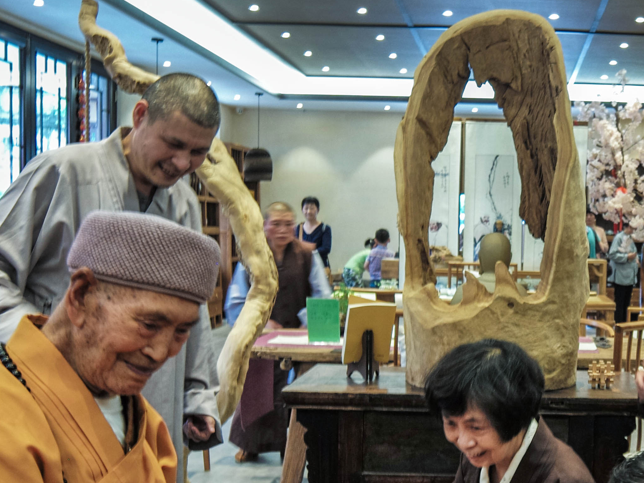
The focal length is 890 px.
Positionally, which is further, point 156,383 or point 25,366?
point 156,383

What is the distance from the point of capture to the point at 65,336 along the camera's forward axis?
1462 millimetres

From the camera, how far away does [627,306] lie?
8.35 metres

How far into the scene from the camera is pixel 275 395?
4.96 metres

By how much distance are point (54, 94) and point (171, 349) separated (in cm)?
971

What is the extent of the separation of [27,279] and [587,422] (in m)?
1.50

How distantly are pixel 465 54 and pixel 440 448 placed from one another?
120 centimetres

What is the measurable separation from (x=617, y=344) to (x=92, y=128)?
30.6ft

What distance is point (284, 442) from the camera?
200 inches

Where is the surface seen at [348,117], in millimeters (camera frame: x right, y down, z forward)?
(528, -2088, 15522)

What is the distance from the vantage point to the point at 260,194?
15.4 meters

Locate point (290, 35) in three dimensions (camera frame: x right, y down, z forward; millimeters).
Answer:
(-267, -2233, 10264)

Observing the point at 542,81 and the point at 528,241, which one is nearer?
the point at 542,81

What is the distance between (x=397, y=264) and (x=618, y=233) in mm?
2329

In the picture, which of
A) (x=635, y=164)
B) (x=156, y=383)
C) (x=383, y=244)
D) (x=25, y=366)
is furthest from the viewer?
(x=383, y=244)

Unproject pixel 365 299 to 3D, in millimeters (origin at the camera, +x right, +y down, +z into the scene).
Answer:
(280, 348, 5433)

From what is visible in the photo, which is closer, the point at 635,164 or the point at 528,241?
the point at 635,164

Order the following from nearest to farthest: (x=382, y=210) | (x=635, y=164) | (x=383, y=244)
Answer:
(x=635, y=164)
(x=383, y=244)
(x=382, y=210)

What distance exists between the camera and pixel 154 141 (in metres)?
2.26

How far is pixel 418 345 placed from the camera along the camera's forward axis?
8.56 feet

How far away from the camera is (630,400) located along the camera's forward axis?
240 cm

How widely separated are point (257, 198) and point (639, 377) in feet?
42.9

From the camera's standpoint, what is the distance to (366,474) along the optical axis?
266 centimetres
